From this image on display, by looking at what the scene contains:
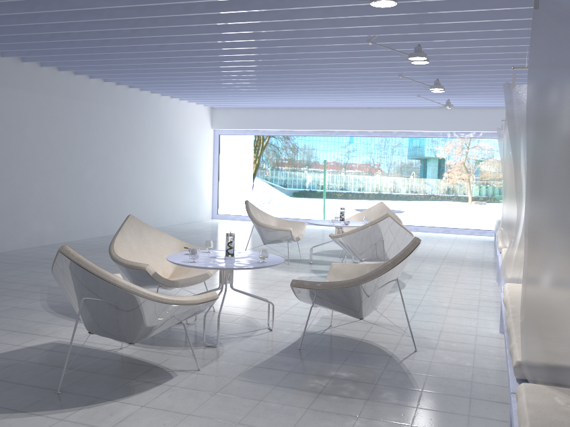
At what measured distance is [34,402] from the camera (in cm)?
292

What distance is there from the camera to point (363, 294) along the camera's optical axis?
3740 mm

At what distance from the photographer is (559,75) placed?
2272mm

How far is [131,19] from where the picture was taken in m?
5.61

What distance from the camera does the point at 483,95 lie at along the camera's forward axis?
957 centimetres

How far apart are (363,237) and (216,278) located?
161 cm

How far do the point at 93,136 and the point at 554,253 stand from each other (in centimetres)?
810

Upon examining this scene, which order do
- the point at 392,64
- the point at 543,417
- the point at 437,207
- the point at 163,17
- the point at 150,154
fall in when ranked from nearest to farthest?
the point at 543,417
the point at 163,17
the point at 392,64
the point at 150,154
the point at 437,207

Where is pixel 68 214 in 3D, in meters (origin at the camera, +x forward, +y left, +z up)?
(8.82, 3.19, -0.02)

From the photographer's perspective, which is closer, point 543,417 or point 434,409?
point 543,417

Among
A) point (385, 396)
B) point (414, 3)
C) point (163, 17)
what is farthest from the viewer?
point (163, 17)

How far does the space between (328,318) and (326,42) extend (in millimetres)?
2908

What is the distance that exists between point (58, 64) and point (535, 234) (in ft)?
23.8

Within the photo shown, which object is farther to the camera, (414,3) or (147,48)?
(147,48)

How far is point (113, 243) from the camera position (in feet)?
15.0

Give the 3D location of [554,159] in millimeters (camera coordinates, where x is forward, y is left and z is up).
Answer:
(2299, -1041, 210)

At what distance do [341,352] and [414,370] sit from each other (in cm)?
52

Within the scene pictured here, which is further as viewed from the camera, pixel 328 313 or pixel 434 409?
pixel 328 313

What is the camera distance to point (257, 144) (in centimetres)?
1468

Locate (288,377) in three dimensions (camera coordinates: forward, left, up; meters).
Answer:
(3.38, -0.02, -0.93)

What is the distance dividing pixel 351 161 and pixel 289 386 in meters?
11.0

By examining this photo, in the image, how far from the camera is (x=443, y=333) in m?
4.40

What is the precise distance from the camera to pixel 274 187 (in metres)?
14.6
